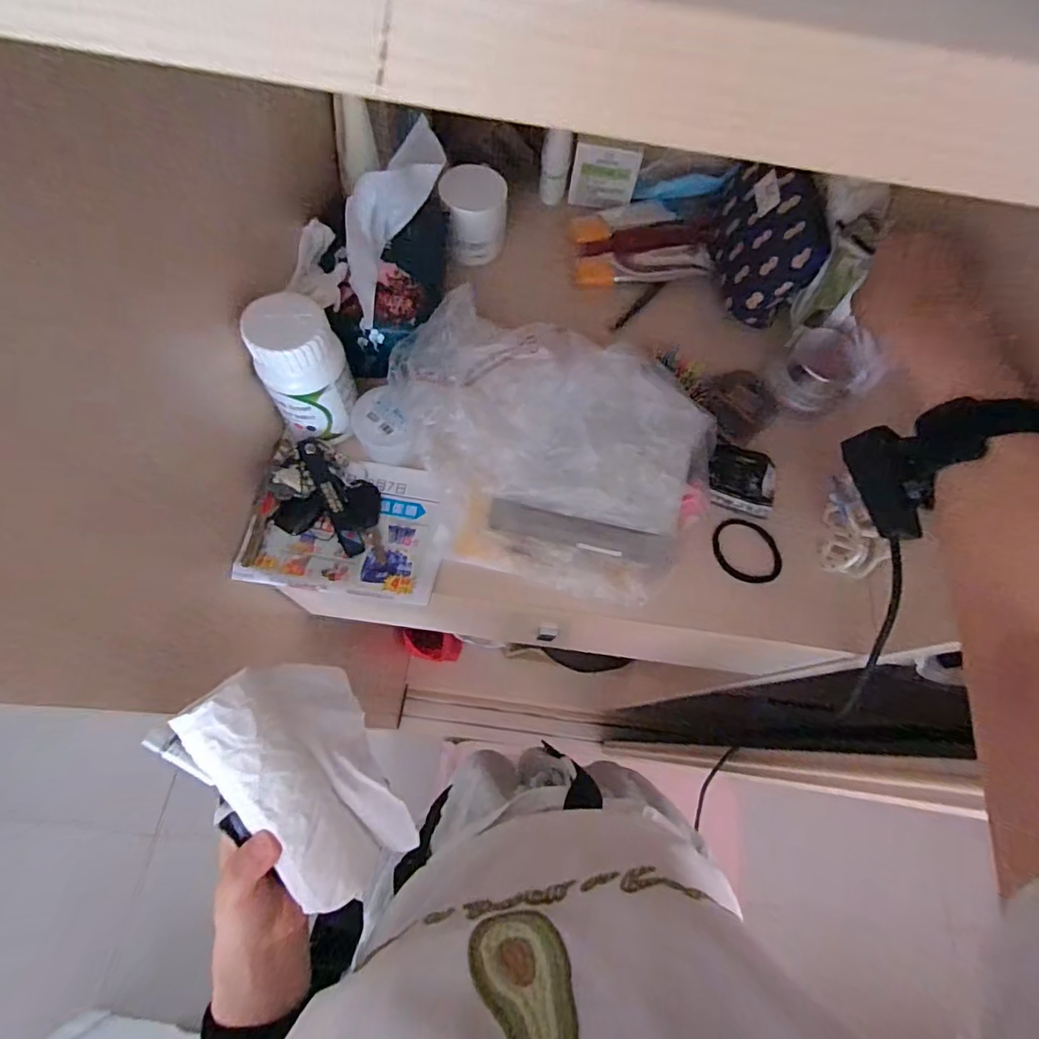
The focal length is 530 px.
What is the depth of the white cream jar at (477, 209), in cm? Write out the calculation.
Edges: (473, 164), (473, 267)
Actual size ≈ 9.1 cm
Size in the image = 267 − 164 = 103 px
Distance = focal length × actual size / size in the image = 530 × 9.1 / 103 = 46.8 cm
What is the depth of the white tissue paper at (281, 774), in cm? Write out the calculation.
Edges: (191, 705), (369, 892)
Actual size ≈ 13.8 cm
Size in the image = √((369 − 191)² + (892 − 705)²) = 258 px
Distance = focal length × actual size / size in the image = 530 × 13.8 / 258 = 28.3 cm
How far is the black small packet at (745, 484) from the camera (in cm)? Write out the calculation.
Edges: (741, 447), (742, 514)
Actual size ≈ 5.4 cm
Size in the image = √((742 − 741)² + (514 − 447)²) = 67 px
Distance = focal length × actual size / size in the image = 530 × 5.4 / 67 = 42.7 cm
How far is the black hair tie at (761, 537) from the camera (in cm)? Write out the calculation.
Edges: (711, 551), (780, 551)
Actual size ≈ 5.4 cm
Size in the image = 780 − 711 = 69 px
Distance = focal length × actual size / size in the image = 530 × 5.4 / 69 = 41.5 cm
